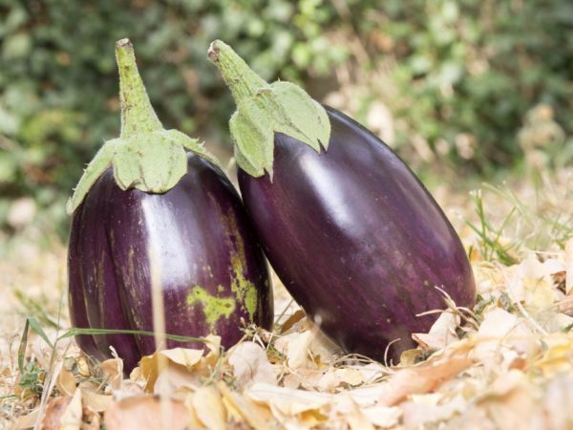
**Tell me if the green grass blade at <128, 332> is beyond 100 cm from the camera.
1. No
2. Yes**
1

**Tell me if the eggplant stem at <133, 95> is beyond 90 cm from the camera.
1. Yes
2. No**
2

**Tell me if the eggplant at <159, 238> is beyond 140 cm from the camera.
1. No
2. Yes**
1

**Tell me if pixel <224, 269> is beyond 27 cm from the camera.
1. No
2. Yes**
2

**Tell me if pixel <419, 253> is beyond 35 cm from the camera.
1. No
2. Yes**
2

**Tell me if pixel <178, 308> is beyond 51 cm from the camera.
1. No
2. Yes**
2

